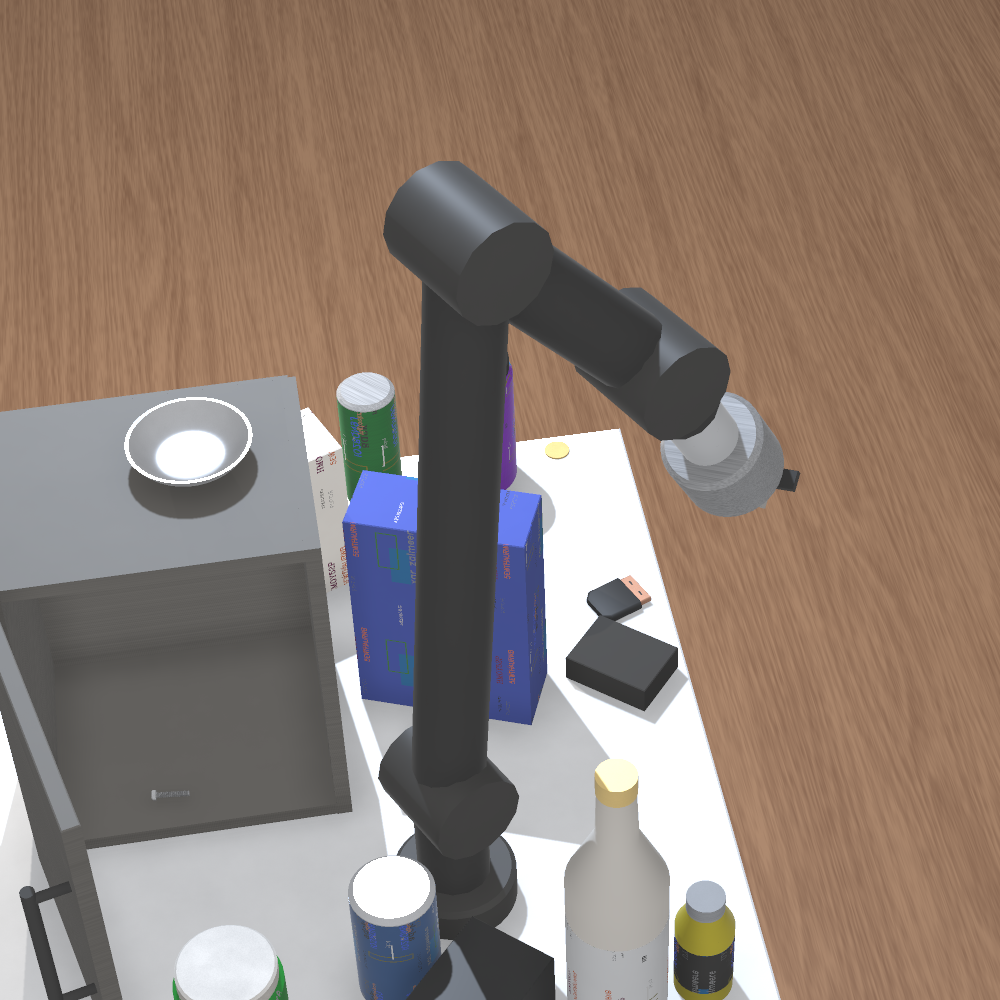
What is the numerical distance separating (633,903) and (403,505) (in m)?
0.427

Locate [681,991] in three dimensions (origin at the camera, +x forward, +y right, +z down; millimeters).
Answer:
(1942, 141, 381)

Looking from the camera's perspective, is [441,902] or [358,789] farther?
[358,789]

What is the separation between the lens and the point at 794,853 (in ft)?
9.564

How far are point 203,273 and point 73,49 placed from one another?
26.00 inches

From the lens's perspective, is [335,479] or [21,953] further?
[335,479]

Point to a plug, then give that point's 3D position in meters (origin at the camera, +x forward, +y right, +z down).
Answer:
(617, 598), at (2.244, 0.105, 0.088)

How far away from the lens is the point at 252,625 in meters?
2.204

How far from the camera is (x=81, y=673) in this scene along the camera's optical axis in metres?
2.197

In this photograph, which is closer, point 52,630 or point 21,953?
point 21,953

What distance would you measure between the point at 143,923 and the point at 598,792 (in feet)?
1.580

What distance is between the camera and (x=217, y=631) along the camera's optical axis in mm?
2203

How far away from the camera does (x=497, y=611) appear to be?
2061mm

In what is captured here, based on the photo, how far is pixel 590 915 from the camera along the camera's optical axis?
177.8 centimetres

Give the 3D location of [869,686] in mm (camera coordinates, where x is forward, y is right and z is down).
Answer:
(3096, 456, 230)

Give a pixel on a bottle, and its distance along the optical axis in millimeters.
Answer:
[704,944], 1888 millimeters

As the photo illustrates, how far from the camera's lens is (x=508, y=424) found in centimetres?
230.7

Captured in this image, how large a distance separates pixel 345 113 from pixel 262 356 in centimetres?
59.8

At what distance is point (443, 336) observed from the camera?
1.617 meters
